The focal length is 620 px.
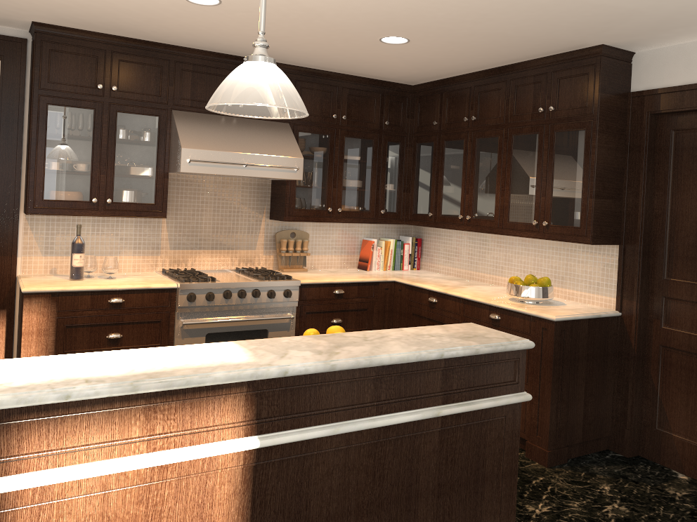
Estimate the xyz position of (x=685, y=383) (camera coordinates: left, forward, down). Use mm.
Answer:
(-2033, 3817, 735)

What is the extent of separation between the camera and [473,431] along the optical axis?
2127 mm

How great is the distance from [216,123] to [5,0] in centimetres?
153

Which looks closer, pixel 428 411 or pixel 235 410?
pixel 235 410

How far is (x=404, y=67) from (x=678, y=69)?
6.26 feet

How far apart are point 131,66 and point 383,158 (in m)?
2.20

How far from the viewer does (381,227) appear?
5.80m

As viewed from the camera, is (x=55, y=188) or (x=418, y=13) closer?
(x=418, y=13)

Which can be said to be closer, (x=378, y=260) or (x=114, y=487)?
(x=114, y=487)

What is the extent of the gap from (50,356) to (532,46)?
338cm

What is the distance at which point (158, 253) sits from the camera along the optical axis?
4.79 meters

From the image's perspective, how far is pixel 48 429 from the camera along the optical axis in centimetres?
145

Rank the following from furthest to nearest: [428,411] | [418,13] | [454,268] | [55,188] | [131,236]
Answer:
[454,268], [131,236], [55,188], [418,13], [428,411]

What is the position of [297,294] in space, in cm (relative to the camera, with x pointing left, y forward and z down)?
(38, 471, 25)

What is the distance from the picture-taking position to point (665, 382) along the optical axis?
3927mm

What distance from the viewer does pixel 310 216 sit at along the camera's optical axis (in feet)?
16.7

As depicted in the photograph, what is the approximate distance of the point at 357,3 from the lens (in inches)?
125

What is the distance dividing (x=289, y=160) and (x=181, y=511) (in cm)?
327

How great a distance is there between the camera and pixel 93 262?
4313 mm

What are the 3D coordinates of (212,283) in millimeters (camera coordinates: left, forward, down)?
(942, 4337, 150)

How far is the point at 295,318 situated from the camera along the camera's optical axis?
476cm

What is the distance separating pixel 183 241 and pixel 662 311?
343 centimetres

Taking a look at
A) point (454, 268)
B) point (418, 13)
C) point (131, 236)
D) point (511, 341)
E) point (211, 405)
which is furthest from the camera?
point (454, 268)
